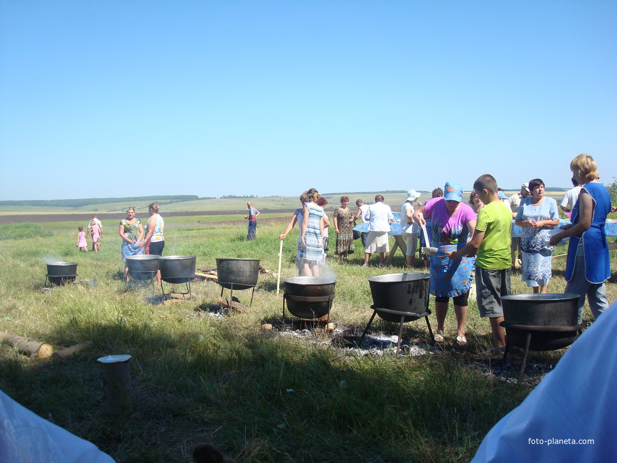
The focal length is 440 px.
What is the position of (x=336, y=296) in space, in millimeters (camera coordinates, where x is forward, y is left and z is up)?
(7547, -489, -1115)

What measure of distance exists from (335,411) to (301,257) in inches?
167

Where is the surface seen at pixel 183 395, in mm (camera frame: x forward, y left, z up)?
(3721, 1062, -1399)

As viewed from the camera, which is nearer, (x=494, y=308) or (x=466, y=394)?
(x=466, y=394)

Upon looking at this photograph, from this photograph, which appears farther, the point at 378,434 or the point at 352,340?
the point at 352,340

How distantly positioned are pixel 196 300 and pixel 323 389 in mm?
4502

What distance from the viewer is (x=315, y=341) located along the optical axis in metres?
5.26

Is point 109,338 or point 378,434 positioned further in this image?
point 109,338

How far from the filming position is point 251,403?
345 centimetres

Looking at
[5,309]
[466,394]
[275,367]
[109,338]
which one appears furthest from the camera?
[5,309]

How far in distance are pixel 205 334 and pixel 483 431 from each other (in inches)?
134

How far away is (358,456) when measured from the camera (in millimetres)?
2812

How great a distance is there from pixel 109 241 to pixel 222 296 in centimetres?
1813

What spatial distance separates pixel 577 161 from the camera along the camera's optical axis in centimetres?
405

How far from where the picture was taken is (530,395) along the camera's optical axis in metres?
0.75

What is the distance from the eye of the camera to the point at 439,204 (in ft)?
16.2

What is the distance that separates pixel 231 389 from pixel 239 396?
142mm

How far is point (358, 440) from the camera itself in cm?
296

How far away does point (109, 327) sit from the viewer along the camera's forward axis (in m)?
5.36

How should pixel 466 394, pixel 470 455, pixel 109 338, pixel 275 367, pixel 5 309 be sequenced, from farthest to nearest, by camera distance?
pixel 5 309 > pixel 109 338 > pixel 275 367 > pixel 466 394 > pixel 470 455

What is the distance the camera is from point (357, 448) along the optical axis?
289cm

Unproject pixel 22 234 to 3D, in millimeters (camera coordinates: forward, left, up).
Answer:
(27938, 18324, -192)

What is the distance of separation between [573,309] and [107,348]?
4.72 m
